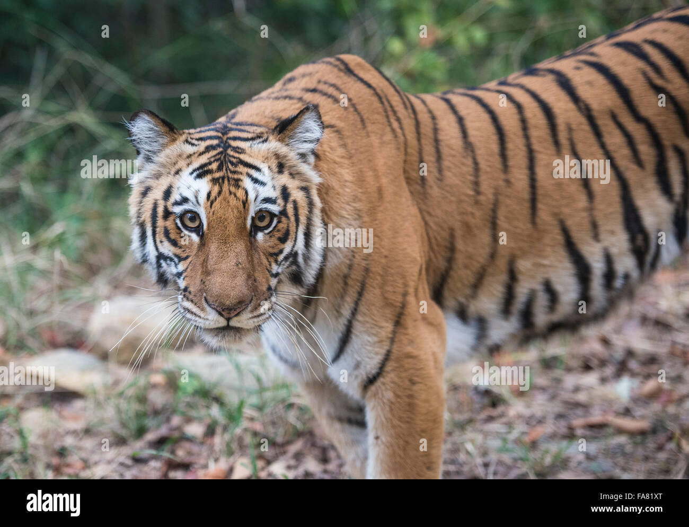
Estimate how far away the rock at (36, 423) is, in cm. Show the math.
Opposite edges: (19, 422), (57, 422)
Real size: about 22.3 cm
Size in the image = 57 - 19 = 38 px
Focal length: about 630 px
Depth = focal length * real size / size in the image = 630 * 22.3 / 38 = 369.7 cm
